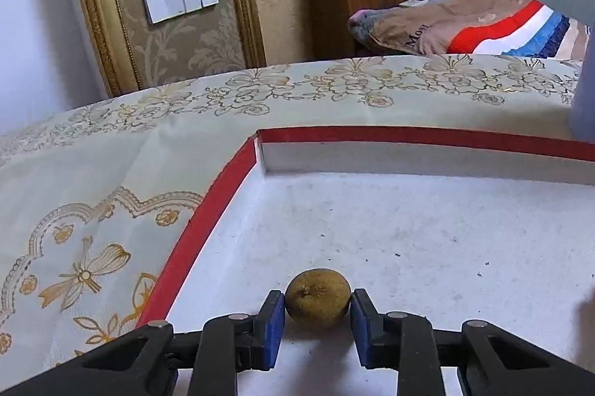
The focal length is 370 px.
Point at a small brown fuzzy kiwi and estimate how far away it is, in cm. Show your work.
Pixel: (319, 293)
Edges: (310, 329), (323, 268)
Span in pixels = √((323 − 310)² + (329 − 268)²) = 62 px
Actual span ≈ 2.7 cm
Distance = focal length × actual span ÷ span in pixels = 370 × 2.7 ÷ 62 = 16.1 cm
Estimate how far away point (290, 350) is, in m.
0.162
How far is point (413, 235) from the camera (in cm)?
20.9
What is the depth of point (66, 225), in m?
0.249
